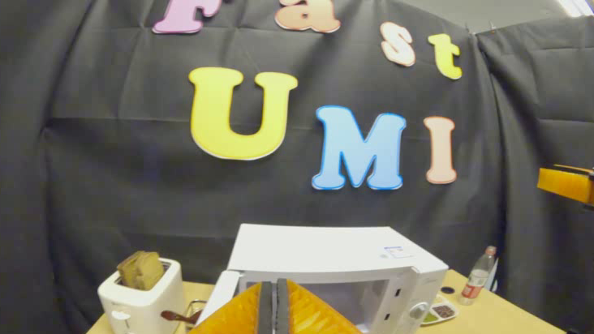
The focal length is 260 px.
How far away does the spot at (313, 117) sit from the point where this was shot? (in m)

0.883 m

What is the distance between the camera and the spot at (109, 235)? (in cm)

63.5 cm

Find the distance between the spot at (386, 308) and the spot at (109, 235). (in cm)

81.8 cm

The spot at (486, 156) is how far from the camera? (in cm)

102.1 cm

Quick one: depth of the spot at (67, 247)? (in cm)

56.7 cm

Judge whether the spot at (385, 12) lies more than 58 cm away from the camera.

yes

